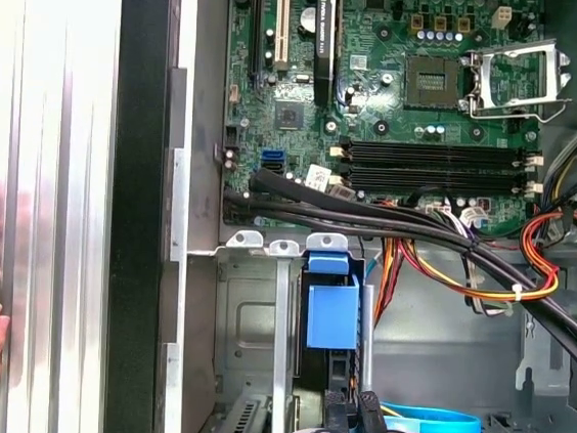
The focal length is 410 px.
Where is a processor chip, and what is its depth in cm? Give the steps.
Position in the image: (431, 77)
Edge pixels: (405, 82), (457, 82)
Size in the image = 457 - 405 = 52 px
Real size ≈ 4.1 cm
Depth = focal length × real size / size in the image = 410 × 4.1 / 52 = 32.3 cm
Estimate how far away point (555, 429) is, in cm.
28.8
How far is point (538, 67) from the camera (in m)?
0.312
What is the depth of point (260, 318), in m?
0.322
